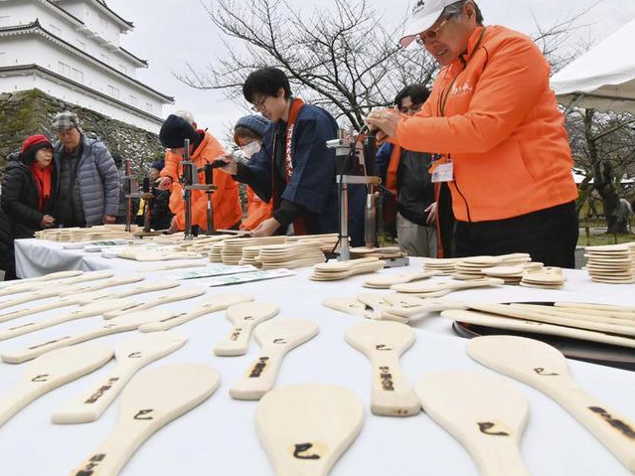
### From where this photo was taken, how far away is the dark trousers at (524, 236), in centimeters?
167.1 cm

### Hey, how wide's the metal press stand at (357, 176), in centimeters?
12.9 cm

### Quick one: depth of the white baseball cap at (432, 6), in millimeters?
1724 mm

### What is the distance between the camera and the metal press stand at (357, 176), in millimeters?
1775 mm

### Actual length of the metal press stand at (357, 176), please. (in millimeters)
423 mm

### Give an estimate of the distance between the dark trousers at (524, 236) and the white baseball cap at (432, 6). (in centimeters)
69.4 cm

